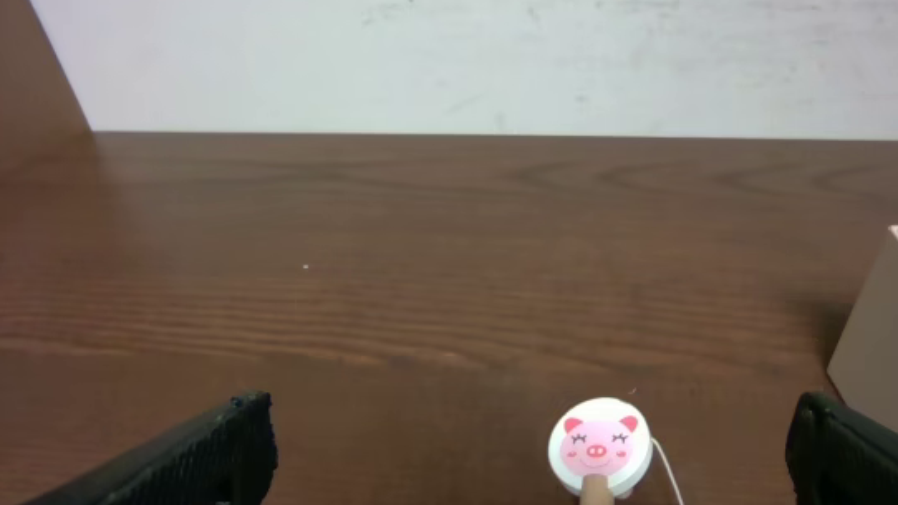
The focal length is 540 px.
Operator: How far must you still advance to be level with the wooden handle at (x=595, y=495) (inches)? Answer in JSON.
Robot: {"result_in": 3.4}
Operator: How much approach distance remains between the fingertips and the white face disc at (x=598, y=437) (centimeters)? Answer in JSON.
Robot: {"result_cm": 11.6}
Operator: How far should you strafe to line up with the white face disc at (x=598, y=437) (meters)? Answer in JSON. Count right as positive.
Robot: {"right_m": 0.036}
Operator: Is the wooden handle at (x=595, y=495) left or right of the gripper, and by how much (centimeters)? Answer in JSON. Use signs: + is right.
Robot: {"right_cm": 3.1}
